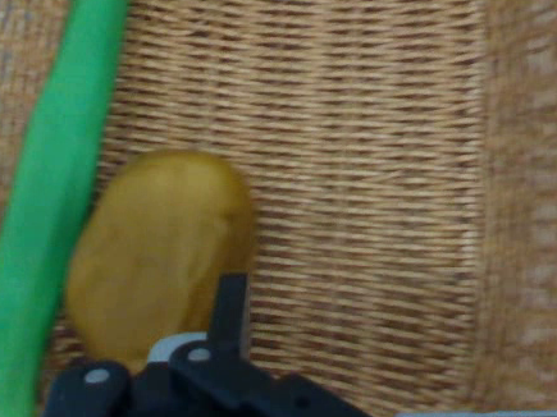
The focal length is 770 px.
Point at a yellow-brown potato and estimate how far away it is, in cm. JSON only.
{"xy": [156, 251], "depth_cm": 26.7}
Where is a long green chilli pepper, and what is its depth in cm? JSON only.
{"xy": [41, 206], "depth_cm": 28.6}
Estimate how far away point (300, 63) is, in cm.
32.0
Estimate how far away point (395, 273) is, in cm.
29.7
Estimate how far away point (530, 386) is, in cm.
26.9
